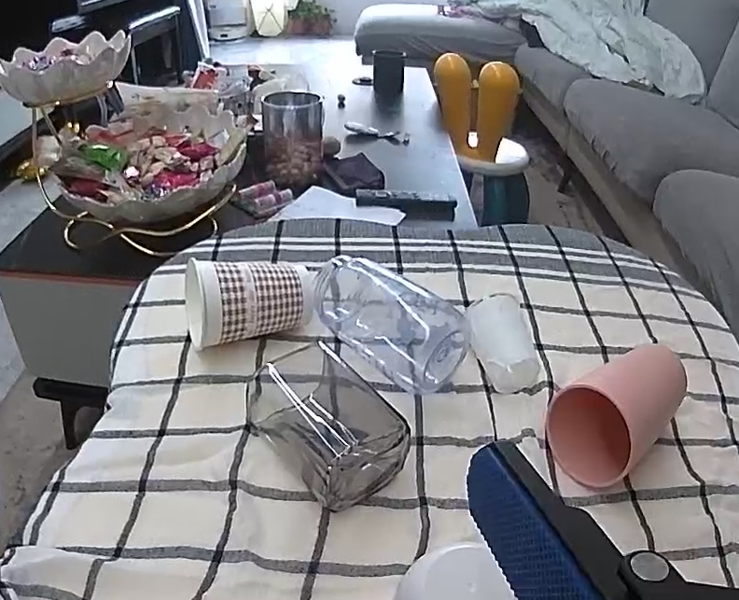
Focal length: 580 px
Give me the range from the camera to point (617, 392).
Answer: Around 13.2 in.
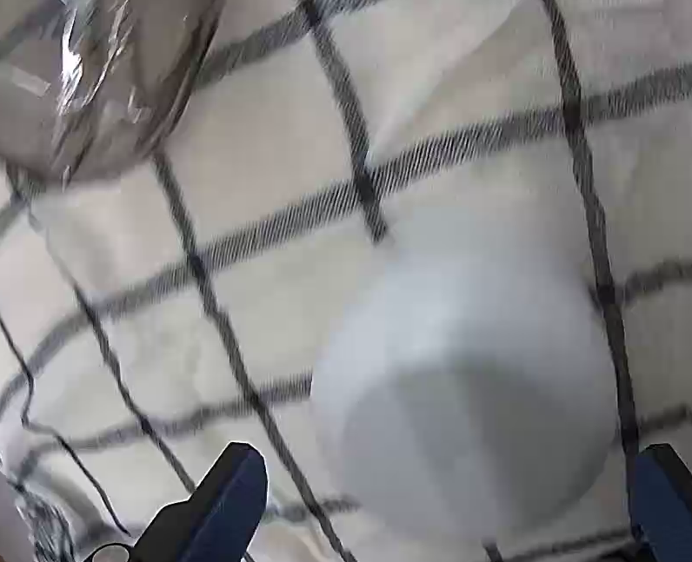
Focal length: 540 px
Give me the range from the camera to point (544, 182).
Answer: Around 5.0 in.
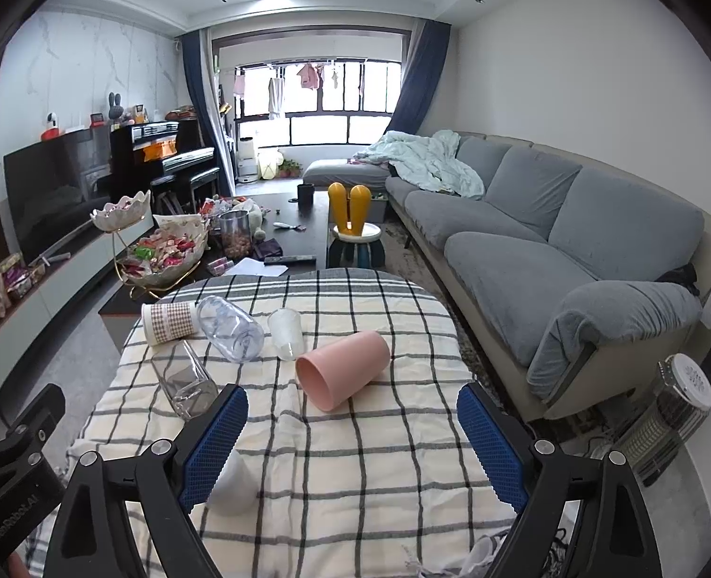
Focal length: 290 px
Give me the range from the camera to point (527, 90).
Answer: Around 60.2 in.
